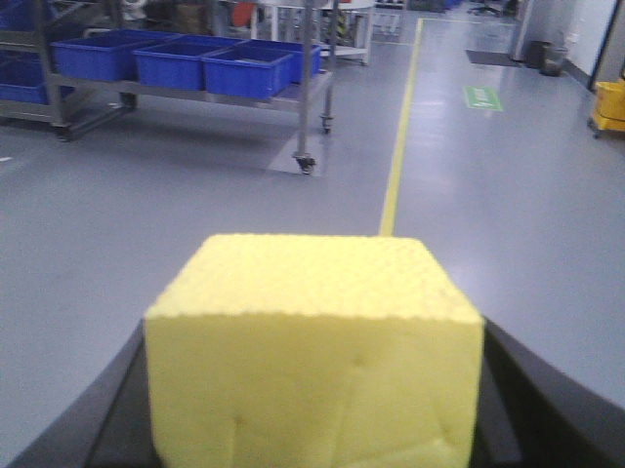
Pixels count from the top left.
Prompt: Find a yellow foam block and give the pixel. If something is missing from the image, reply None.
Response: (314, 370)

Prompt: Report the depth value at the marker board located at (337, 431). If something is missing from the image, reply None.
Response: None

